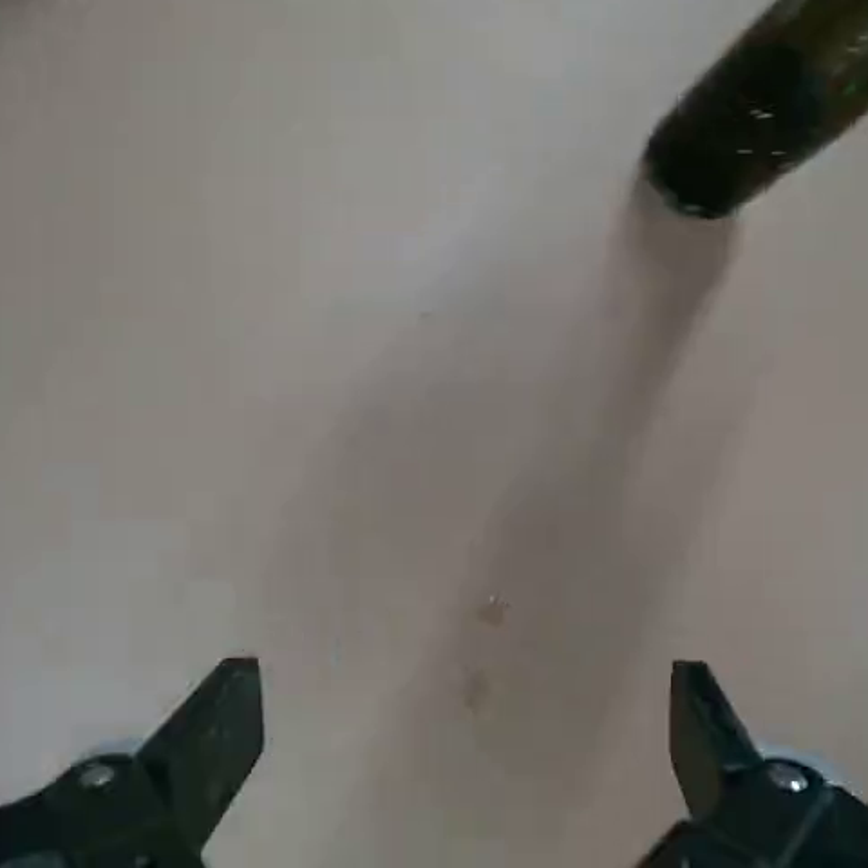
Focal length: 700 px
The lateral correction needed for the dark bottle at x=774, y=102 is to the right.
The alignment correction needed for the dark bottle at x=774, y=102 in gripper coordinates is 16 centimeters to the right and 21 centimeters up.
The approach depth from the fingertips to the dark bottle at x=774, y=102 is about 28 centimeters.
